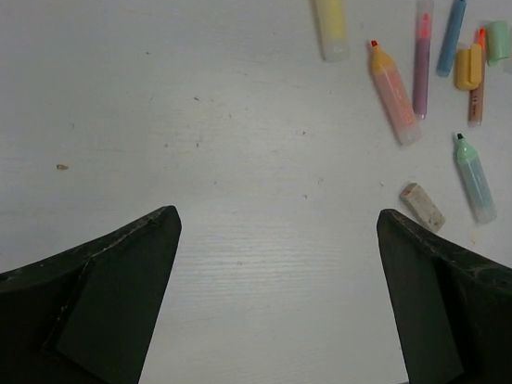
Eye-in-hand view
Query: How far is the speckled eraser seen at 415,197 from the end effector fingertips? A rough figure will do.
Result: 24 centimeters
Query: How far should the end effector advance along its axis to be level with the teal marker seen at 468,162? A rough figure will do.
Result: 17 centimeters
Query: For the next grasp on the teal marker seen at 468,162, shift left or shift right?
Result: right
